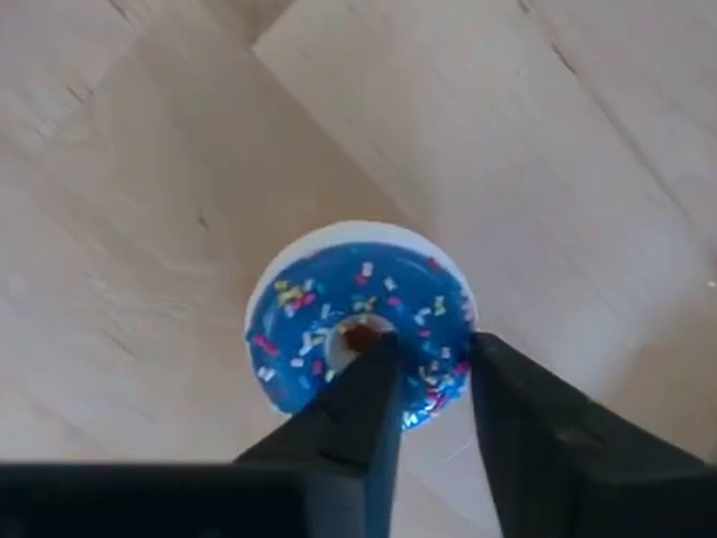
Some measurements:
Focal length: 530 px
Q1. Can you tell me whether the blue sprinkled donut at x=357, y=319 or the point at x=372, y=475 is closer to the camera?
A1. The point at x=372, y=475

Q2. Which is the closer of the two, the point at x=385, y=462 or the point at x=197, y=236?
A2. The point at x=385, y=462

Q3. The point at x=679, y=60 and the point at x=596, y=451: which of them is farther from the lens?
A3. The point at x=679, y=60

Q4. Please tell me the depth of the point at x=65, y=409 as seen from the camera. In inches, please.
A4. 5.0 inches

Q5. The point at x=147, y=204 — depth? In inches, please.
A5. 4.4 inches

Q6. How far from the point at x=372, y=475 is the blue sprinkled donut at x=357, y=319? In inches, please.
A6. 1.5 inches

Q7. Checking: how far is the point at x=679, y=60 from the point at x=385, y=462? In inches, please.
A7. 3.9 inches

